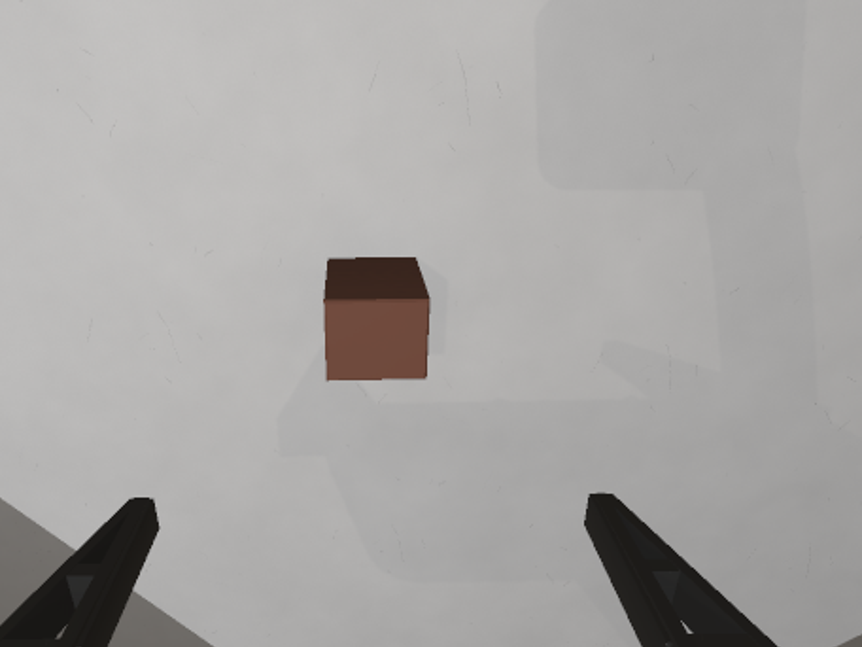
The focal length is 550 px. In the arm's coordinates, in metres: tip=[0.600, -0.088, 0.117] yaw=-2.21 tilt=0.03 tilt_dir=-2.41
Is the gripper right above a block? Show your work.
Block: pixel (375, 318)
Where the gripper would land: (357, 254)
Error right in the picture ≈ 0.006 m
Error up in the picture ≈ -0.009 m
Picture right, in the arm's axes = (cos(yaw), sin(yaw)) = (cos(-2.21), sin(-2.21)) = (-0.597, -0.803)
Picture up, in the arm's axes = (-sin(yaw), cos(yaw)) = (0.803, -0.597)
Move = error right · picture right + error up · picture up = 0.006 · (-0.597, -0.803) + (-0.009) · (0.803, -0.597) = (-0.011, 0.001) m
New position = tip + move = (0.600, -0.088) + (-0.011, 0.001) = (0.589, -0.087) m
Distance to move = √((-0.011)² + 0.001²) = 0.011 m
Lined up (within 0.02 m)? 0.011 < 0.02, so yes
